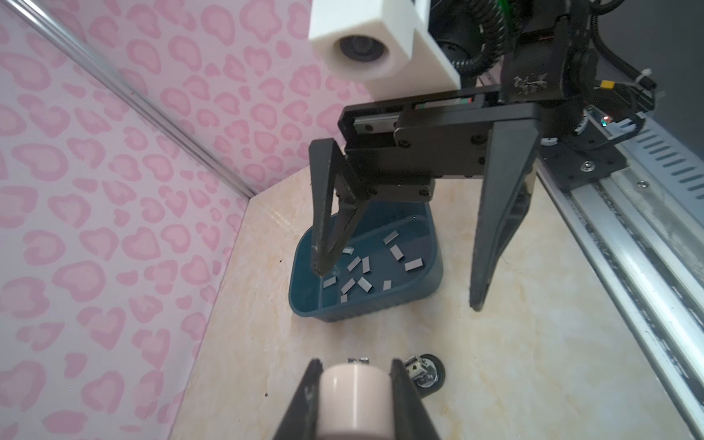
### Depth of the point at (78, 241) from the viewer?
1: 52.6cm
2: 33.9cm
1

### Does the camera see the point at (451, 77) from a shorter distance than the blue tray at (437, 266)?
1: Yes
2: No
1

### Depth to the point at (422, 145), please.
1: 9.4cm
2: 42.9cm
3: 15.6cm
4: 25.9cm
3

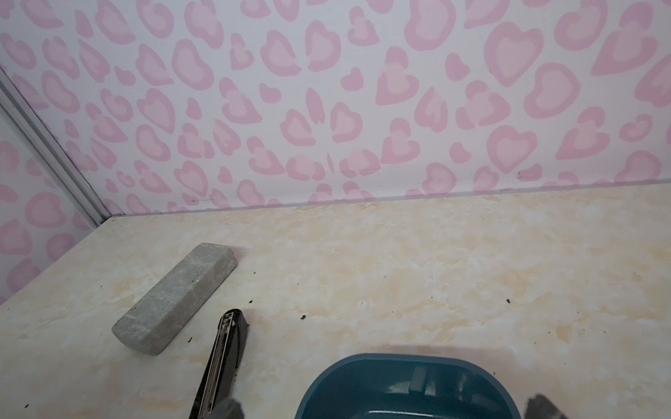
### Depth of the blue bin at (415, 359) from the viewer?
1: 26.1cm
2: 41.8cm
1

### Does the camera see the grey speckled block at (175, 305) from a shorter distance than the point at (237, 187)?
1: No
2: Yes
2

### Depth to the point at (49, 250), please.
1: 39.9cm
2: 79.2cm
2

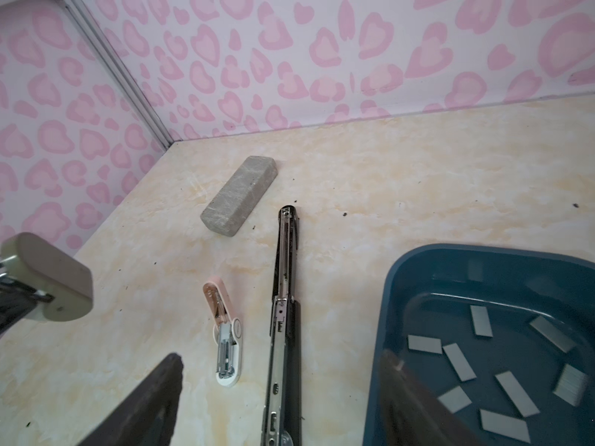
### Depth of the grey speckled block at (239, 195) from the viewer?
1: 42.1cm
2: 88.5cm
1

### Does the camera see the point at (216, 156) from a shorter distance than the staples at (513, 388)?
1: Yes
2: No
2

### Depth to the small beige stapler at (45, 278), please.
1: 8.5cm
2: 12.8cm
2

